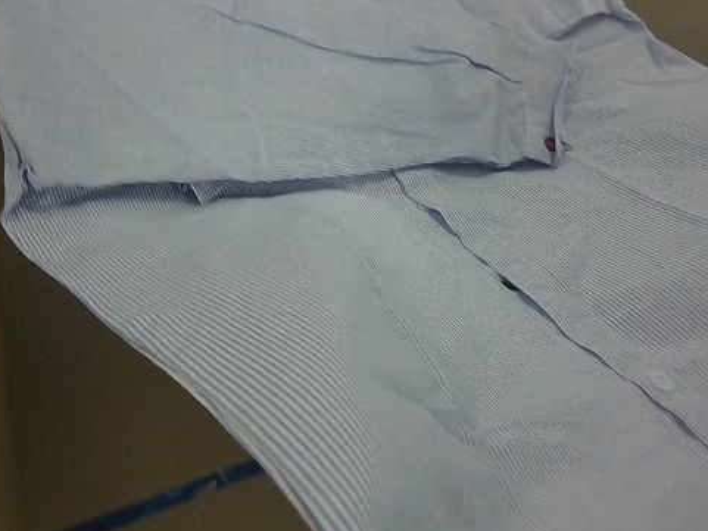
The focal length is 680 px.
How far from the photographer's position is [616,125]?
1.974 feet

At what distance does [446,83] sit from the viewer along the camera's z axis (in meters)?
0.544

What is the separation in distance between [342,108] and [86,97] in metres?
0.181

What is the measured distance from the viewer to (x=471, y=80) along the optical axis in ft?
1.815

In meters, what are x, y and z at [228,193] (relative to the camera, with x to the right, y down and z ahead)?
(-0.086, -0.050, 0.464)

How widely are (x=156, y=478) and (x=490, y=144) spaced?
0.351 m

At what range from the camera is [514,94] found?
0.568 m

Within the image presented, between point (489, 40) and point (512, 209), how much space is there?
142 millimetres

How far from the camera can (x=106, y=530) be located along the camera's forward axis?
41.9cm

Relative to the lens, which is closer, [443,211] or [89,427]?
[89,427]

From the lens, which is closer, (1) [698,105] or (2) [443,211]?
(2) [443,211]

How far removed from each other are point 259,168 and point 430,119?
5.75 inches

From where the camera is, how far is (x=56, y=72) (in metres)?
0.434

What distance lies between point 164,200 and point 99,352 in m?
0.106

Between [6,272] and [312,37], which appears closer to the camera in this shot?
[6,272]

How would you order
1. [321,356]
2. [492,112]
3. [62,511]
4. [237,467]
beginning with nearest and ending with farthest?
[321,356]
[62,511]
[237,467]
[492,112]

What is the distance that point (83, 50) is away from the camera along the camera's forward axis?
44.2 cm

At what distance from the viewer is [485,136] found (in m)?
0.551

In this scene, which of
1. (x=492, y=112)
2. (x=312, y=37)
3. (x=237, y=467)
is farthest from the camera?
(x=492, y=112)

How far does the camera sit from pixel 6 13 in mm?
428

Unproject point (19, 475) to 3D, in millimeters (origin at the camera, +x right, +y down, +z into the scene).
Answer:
(-201, 127, 405)

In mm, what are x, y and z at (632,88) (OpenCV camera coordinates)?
(245, -157, 616)
